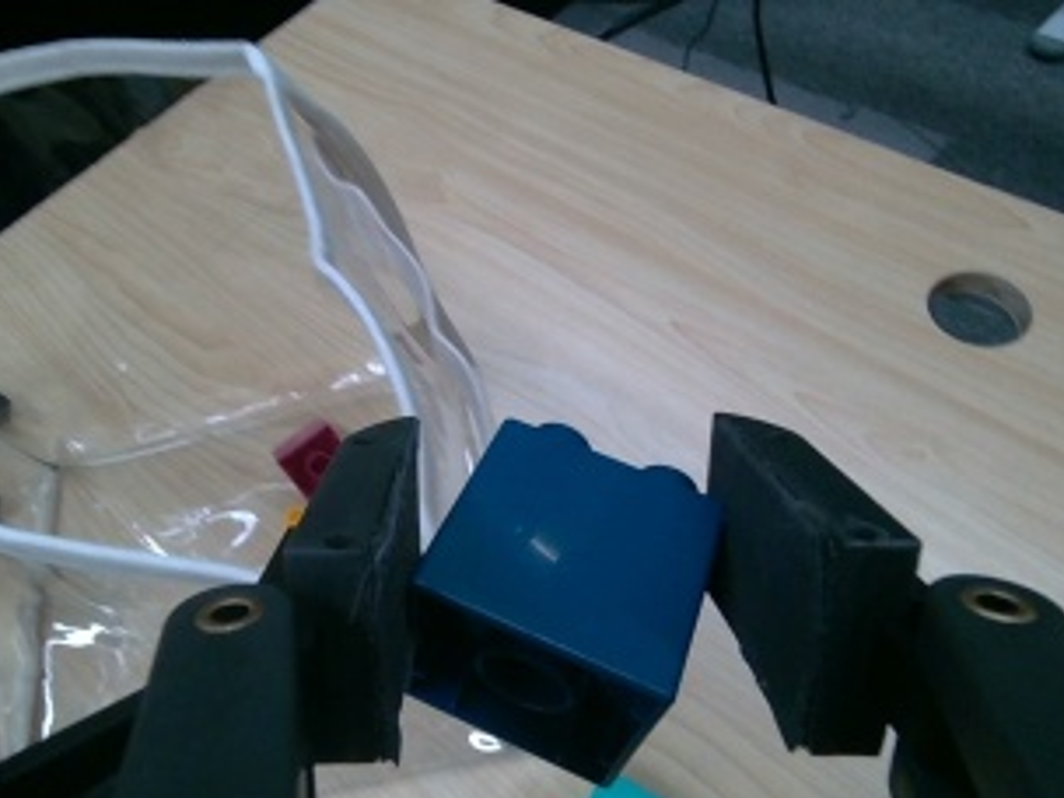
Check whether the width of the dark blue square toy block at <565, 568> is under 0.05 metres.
Yes
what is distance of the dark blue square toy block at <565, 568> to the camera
9.0 centimetres
